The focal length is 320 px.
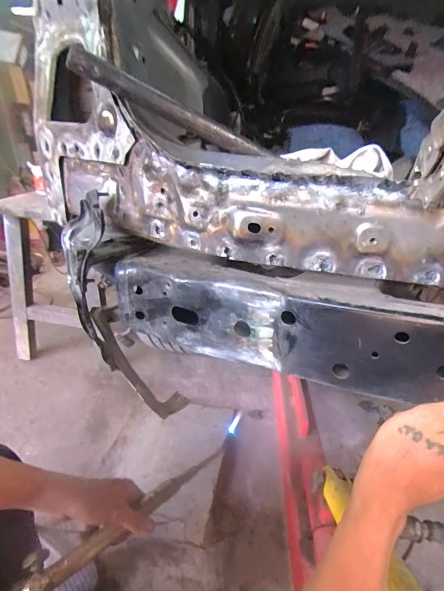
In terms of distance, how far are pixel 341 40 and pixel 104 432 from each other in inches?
70.15

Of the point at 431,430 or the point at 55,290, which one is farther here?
the point at 55,290

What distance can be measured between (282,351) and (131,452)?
78.0 cm

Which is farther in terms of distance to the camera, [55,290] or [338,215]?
[55,290]

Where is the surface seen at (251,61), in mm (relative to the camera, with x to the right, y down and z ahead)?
(197, -1445, 2074)

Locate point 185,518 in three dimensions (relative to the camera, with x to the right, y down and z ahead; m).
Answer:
(-0.087, 0.550, 0.758)

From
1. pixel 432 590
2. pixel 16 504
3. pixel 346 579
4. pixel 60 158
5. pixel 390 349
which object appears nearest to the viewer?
pixel 346 579

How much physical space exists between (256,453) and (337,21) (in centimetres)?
179.3

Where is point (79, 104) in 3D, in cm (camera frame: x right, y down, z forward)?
(-24.8, -33.4, 61.3)

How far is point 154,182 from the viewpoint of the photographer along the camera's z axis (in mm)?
412

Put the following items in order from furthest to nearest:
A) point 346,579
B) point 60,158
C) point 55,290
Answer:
point 55,290
point 60,158
point 346,579

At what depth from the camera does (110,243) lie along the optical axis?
0.52m

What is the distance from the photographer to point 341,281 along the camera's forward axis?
39.5cm

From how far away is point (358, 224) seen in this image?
323 millimetres

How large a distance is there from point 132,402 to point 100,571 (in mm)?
512

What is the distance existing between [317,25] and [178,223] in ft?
5.61

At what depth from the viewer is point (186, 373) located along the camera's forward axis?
51.82 inches

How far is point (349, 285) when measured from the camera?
14.96 inches

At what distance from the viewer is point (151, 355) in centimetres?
143.3

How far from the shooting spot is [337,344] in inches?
13.81

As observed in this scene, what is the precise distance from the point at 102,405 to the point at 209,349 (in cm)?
87.0

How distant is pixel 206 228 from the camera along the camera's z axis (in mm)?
396

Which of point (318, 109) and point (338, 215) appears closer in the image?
point (338, 215)
